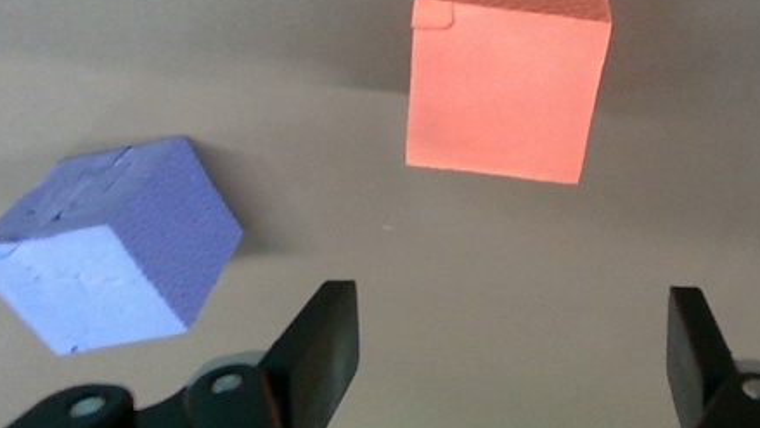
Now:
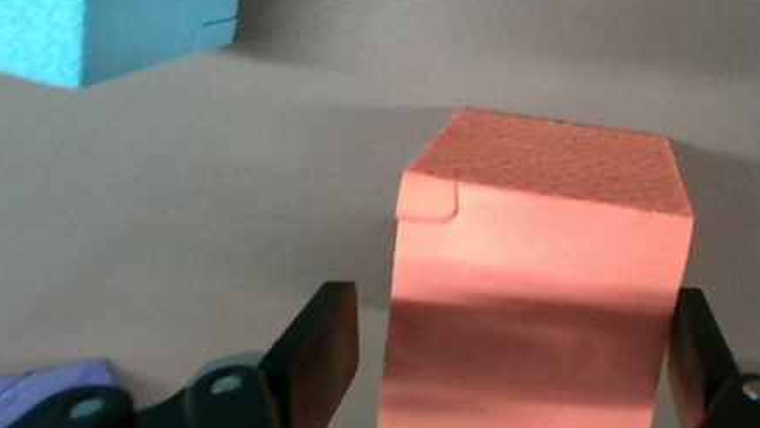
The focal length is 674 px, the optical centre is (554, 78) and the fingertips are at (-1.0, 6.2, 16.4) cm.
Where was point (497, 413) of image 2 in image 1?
[483, 151]
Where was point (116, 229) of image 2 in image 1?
[180, 41]
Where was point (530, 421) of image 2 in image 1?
[505, 155]
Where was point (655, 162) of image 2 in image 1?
out of view
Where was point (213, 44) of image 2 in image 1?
out of view
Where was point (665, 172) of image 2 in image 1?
out of view
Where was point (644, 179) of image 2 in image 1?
out of view
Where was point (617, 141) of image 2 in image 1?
out of view
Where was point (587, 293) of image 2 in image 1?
[541, 76]
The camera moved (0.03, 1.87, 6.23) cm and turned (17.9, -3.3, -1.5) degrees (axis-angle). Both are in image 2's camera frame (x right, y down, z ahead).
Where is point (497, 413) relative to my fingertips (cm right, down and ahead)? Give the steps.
Same point in image 1: (483, 151)
Lens distortion: small, but the shift is too small to rely on once the turn is undone
Depth: about 14.5 cm
Right of the camera = (x - centre x) * depth / focal length = (497 - 554) * 14.5 / 674 = -1.2 cm
Down from the camera = (y - centre y) * depth / focal length = (413 - 78) * 14.5 / 674 = 7.2 cm
Offset = (right, down, depth) - fingertips = (-1.2, 7.2, 14.5) - (-1.0, 6.2, 16.4) = (-0.2, 1.0, -1.9) cm
If I closed now, would that point be between the fingertips? yes
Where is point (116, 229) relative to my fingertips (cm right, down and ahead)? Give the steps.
Same point in image 1: (180, 41)
Lens distortion: small
Without the rotation = (180, 41) rotated by (-17.9, 3.3, 1.5) degrees = (218, 244)
Disparity in x = 218 - 116 = 102 px
Pixels from centre = 218 - 554 = -336 px
Depth = (focal length * move right - pixels from centre * move ahead) / disparity = (674 * 0.03 - (-336) * 6.23) / 102 = (20.22 - (-2093.28)) / 102 = 2113.5 / 102 = 20.7 cm
Right of the camera: about -13.6 cm
Down from the camera: about 4.7 cm
Offset = (right, down, depth) - fingertips = (-13.6, 4.7, 20.7) - (-1.0, 6.2, 16.4) = (-12.6, -1.5, 4.3) cm
If I closed now, would that point be between the fingertips? no
